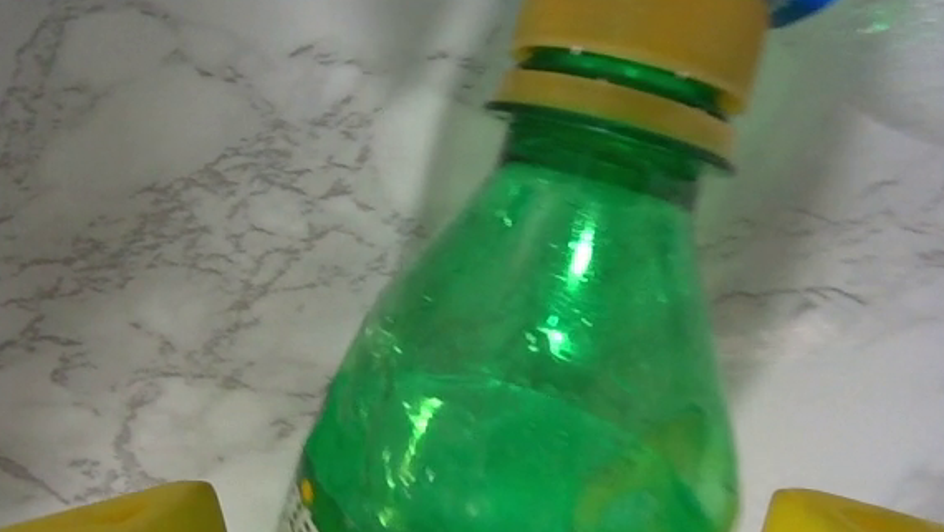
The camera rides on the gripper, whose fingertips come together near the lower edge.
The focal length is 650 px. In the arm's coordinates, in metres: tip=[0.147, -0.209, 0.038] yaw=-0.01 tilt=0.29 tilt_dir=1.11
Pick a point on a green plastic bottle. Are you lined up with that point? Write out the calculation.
Green plastic bottle: pixel (524, 469)
Where the gripper would land: (492, 519)
Gap right in the image: about 0.000 m
Gap up in the image: about 0.021 m
Image right, in the arm's axes = (cos(yaw), sin(yaw)) = (cos(-0.01), sin(-0.01)) = (1.000, -0.010)
Image up, in the arm's axes = (-sin(yaw), cos(yaw)) = (0.010, 1.000)
Move = gap right * image right + gap up * image up = 0.000 * (1.000, -0.010) + 0.021 * (0.010, 1.000) = (0.000, 0.021) m
New position = tip + move = (0.147, -0.209) + (0.000, 0.021) = (0.147, -0.188) m
Length of the move = sqrt(0.000^2 + 0.021^2) = 0.021 m
Lined up (within 0.02 m)? 0.021 >= 0.02, so no
